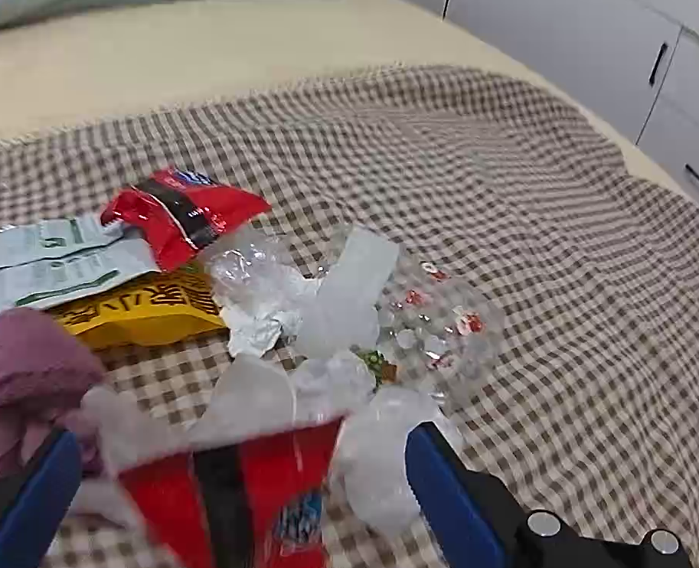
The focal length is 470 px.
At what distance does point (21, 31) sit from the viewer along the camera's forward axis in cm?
57.9

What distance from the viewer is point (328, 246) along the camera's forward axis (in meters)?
0.312

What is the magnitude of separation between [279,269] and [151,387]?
0.093 m

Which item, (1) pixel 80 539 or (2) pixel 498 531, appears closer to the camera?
(2) pixel 498 531

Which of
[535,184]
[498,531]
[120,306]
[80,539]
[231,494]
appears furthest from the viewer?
[535,184]

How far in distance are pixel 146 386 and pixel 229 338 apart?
5.2cm

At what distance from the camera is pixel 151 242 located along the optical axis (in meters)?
0.242

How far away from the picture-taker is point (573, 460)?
0.776ft

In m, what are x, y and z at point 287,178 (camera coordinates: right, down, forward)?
(-0.046, -0.081, 0.355)

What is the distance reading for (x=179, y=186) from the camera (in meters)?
0.256

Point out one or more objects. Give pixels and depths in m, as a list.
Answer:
- red snack wrapper (248,523): 0.127 m
- white pouch (1,278): 0.213 m
- yellow packet (141,311): 0.214 m
- purple cloth (17,385): 0.135 m

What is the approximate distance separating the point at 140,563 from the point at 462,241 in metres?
0.296

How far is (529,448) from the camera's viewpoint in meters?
0.236

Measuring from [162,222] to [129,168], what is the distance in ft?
0.406

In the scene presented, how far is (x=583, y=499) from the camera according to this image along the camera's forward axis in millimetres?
219

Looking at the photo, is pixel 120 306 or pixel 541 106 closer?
pixel 120 306

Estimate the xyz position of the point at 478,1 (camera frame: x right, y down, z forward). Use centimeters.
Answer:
(48.1, -92.4, 133.6)

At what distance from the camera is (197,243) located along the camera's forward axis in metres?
0.236
